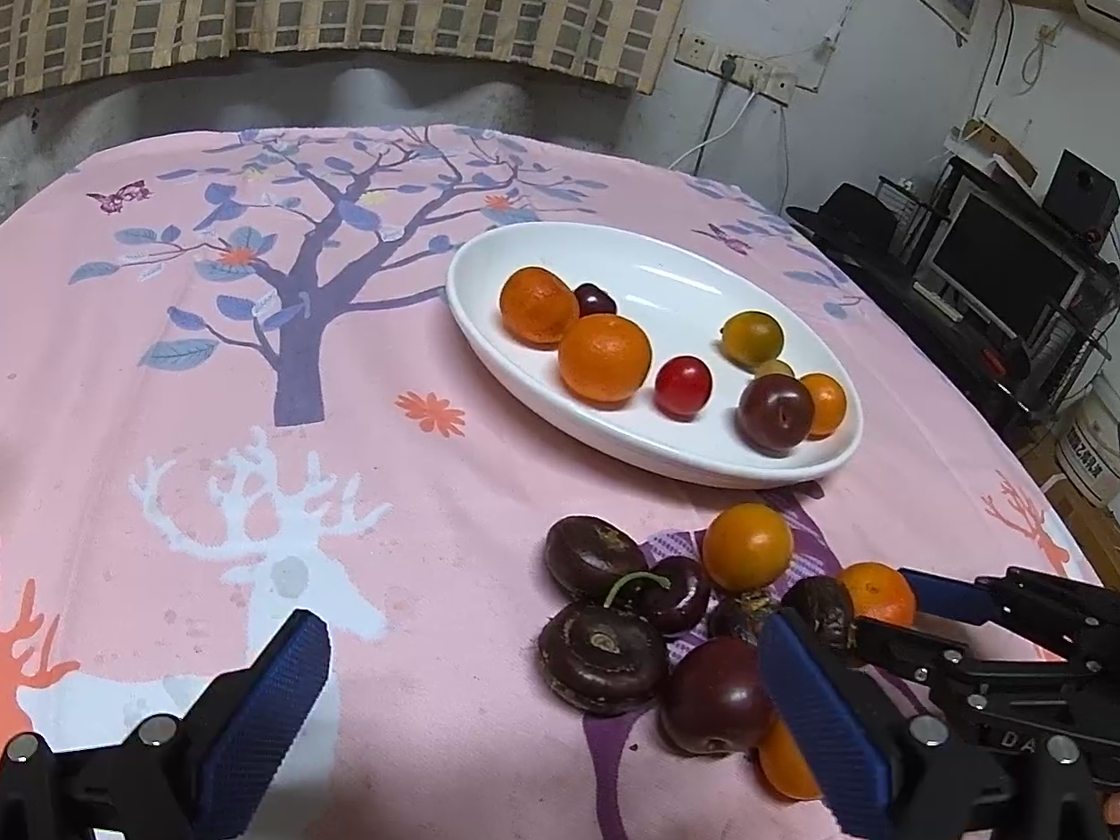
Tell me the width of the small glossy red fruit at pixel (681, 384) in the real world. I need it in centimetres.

2.9 centimetres

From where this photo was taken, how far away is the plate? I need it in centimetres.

37.8 centimetres

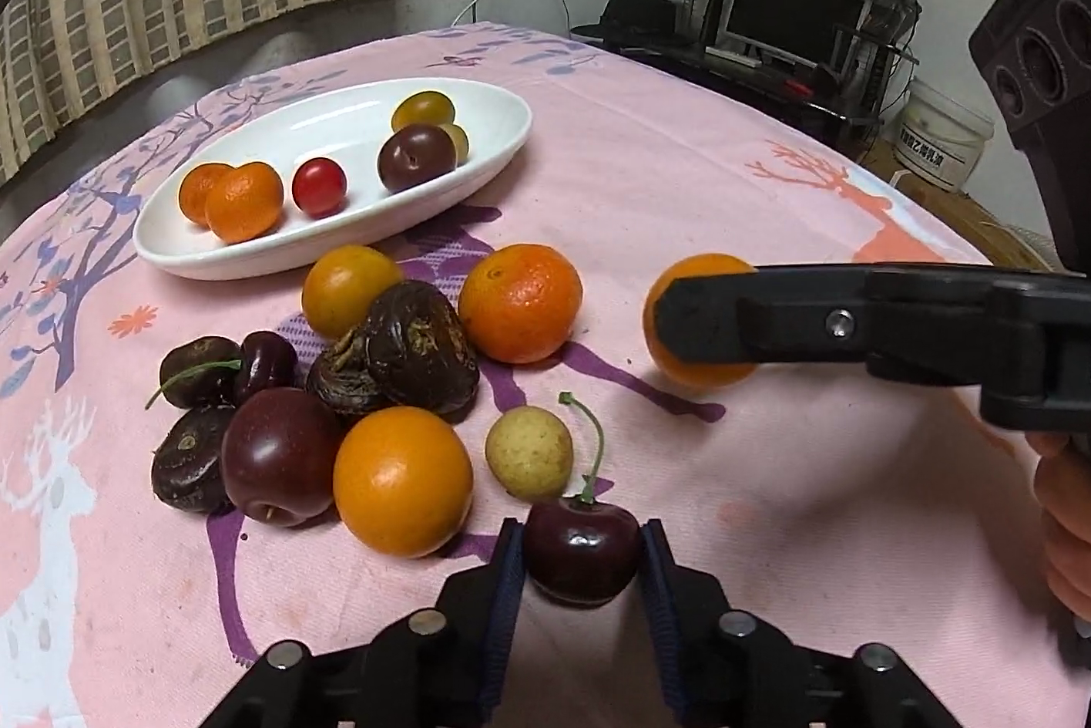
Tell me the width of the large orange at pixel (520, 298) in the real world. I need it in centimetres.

3.8 centimetres

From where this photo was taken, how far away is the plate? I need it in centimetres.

27.6 centimetres

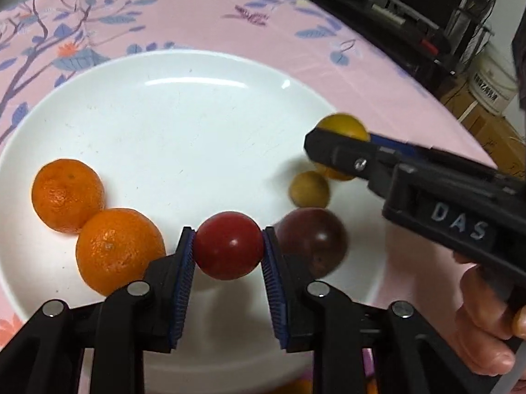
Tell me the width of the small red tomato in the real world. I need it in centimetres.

2.7 centimetres

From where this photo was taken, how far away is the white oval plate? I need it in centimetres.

20.9 centimetres

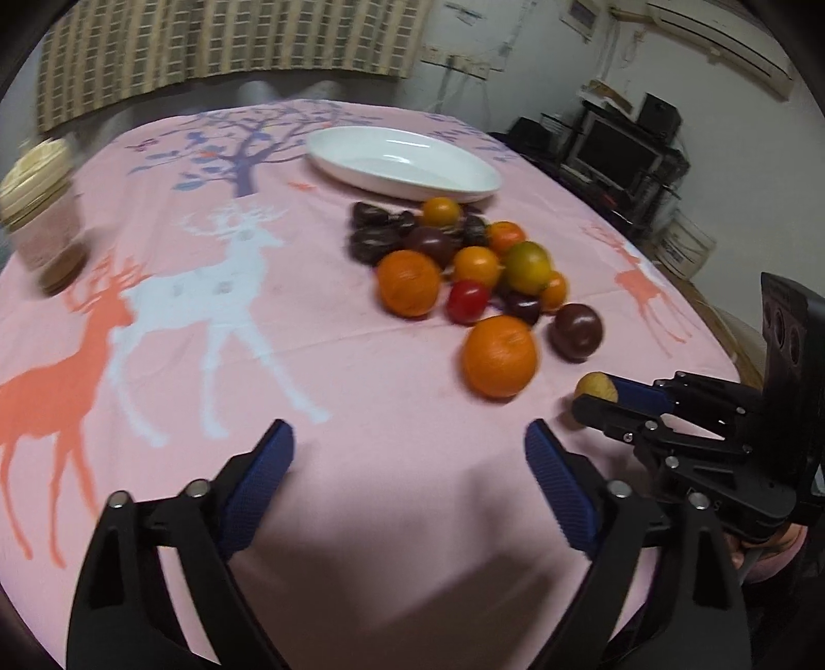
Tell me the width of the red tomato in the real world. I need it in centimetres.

2.4 centimetres

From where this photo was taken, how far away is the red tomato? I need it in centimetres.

19.7 centimetres

